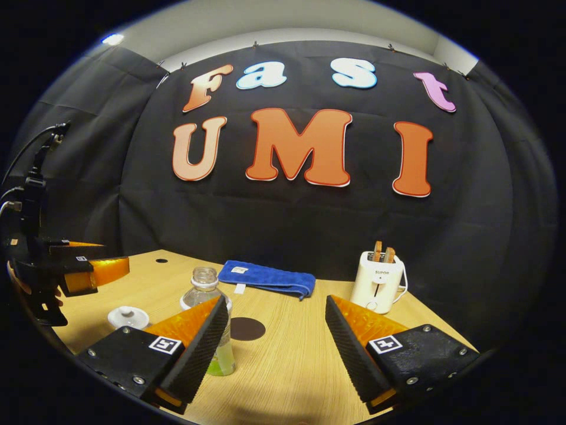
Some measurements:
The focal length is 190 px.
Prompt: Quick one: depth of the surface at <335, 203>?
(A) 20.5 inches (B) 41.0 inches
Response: A

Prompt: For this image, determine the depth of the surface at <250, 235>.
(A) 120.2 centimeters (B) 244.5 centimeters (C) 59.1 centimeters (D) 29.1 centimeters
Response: C

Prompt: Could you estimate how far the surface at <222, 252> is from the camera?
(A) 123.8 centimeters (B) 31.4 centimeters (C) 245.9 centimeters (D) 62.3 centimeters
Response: D

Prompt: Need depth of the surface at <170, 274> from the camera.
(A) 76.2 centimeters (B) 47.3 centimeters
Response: B

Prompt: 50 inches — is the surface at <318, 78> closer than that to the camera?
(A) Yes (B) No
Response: A

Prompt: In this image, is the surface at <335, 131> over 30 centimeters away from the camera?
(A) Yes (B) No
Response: A

